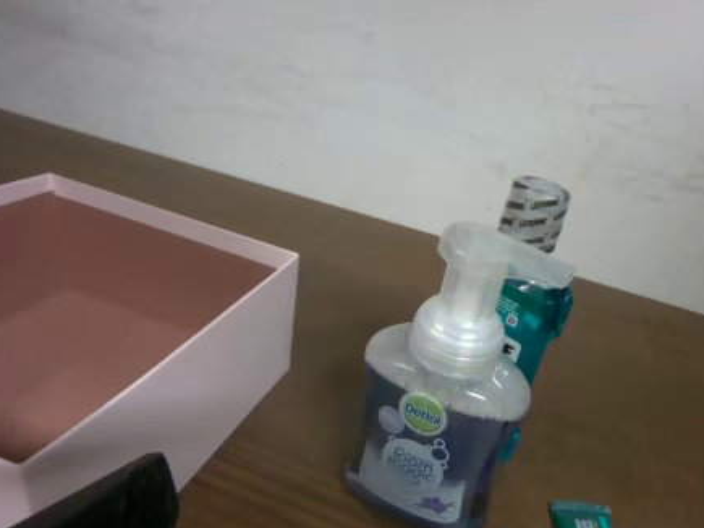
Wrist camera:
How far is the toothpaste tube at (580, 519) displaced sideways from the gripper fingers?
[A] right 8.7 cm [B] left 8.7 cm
A
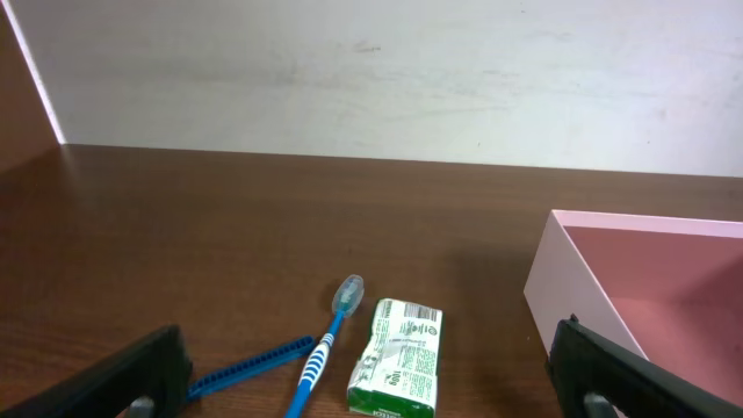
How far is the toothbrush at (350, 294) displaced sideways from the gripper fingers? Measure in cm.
Left 1.8 cm
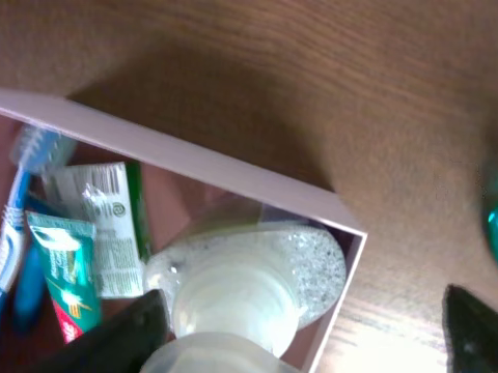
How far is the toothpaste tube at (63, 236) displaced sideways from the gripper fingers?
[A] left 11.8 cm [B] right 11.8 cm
A
